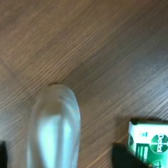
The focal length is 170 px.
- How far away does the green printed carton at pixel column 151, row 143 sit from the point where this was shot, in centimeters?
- 23.5 cm
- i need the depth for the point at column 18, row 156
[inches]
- 9.3 in
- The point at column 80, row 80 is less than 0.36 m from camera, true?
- yes
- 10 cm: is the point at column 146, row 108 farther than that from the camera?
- yes
